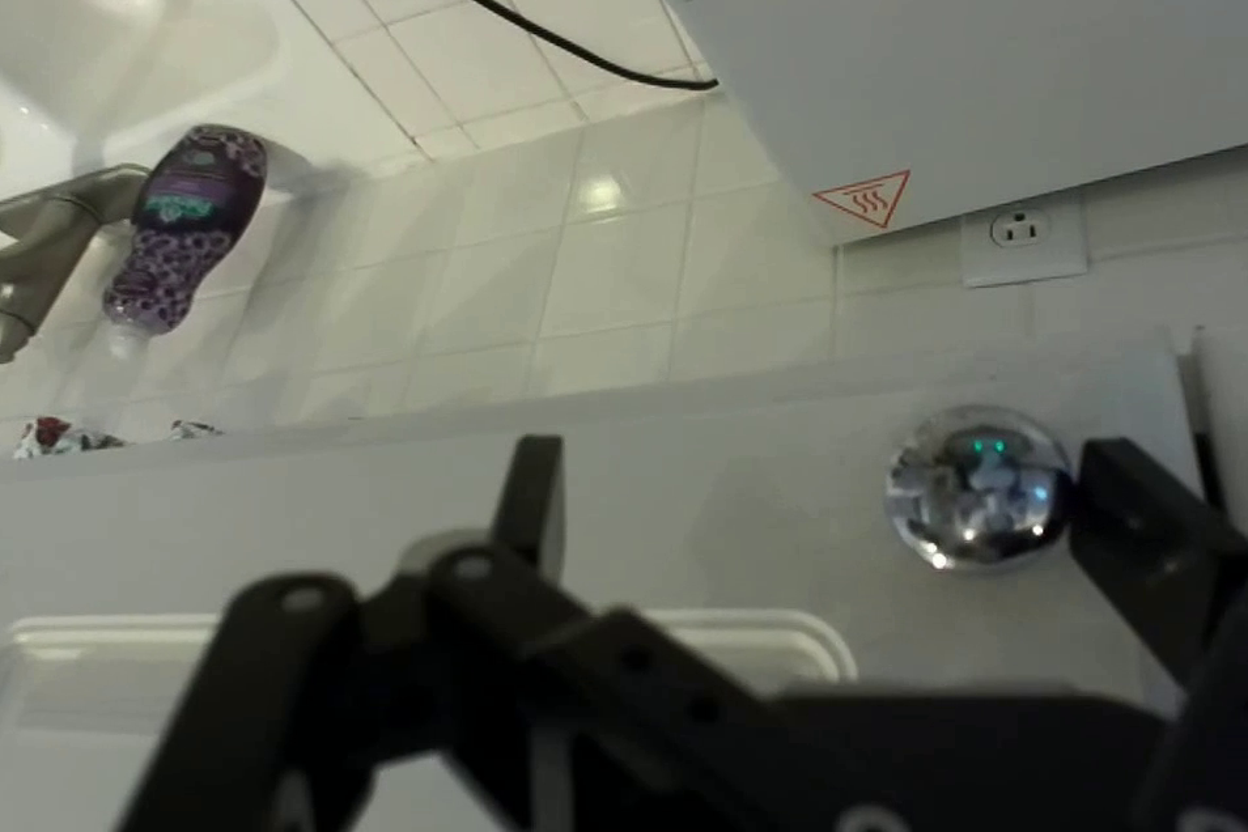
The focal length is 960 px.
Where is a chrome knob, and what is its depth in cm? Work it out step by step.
Location: (980, 484)
Edges: (884, 488), (1068, 488)
Size in pixels = 1068 - 884 = 184 px
Physical size ≈ 3.1 cm
Distance = focal length * physical size / size in pixels = 960 * 3.1 / 184 = 16.2 cm
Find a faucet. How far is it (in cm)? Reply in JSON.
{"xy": [33, 271], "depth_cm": 97.3}
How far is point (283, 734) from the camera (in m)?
0.087
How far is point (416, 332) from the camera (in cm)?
78.8
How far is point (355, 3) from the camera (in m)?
0.764
